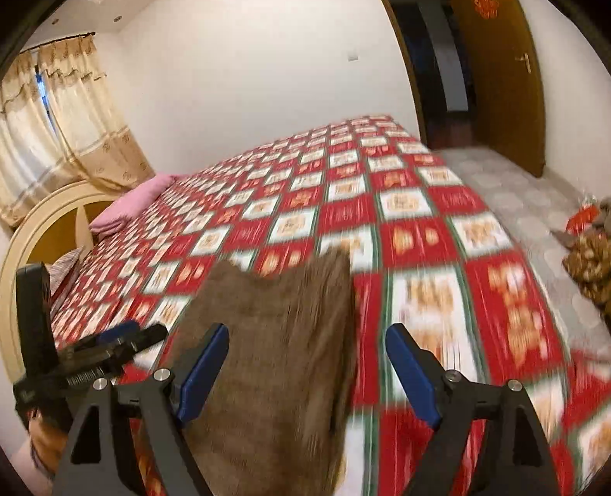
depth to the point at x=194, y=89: 1.6 metres.
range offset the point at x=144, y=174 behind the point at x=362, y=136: 1.0 metres.
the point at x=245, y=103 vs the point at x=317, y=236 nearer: The point at x=317, y=236.
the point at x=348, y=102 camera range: 1.7 metres.
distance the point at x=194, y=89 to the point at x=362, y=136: 1.8 metres.
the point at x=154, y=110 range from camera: 1.7 metres.
